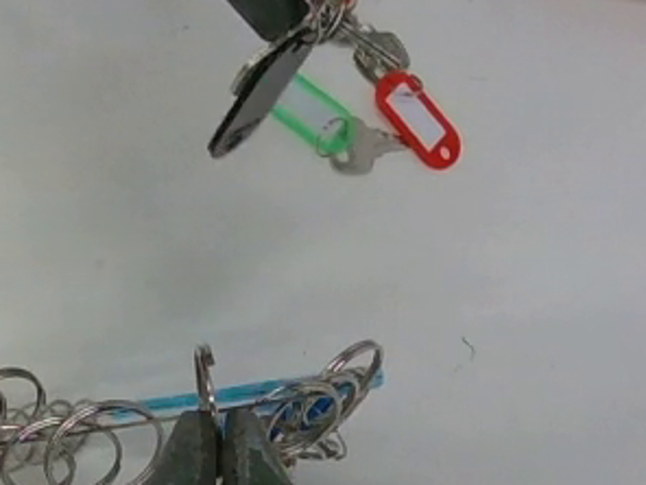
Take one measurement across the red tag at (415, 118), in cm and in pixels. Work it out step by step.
Physical span ≈ 4.7 cm
Edge pixels: (385, 77), (450, 165)
Span in the image = √((450 − 385)² + (165 − 77)²) = 109 px
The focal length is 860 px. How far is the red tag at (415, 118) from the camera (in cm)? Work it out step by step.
Distance from the camera = focal length × physical span ÷ span in the image = 860 × 4.7 ÷ 109 = 37.1 cm
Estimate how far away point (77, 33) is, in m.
0.34
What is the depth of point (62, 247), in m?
0.32
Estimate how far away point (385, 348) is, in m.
0.35
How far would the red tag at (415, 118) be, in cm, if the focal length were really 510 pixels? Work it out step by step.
Distance from the camera = focal length × physical span ÷ span in the image = 510 × 4.7 ÷ 109 = 22.0 cm
